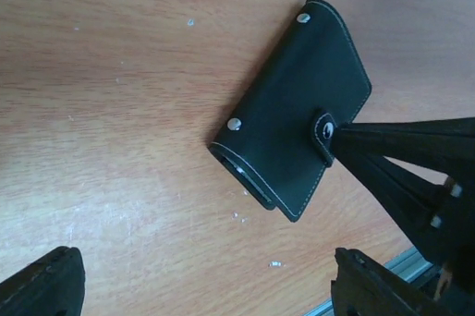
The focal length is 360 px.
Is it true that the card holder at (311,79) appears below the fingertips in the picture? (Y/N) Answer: N
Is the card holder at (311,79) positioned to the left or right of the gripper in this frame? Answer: right
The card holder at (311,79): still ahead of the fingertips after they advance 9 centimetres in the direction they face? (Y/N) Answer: Y
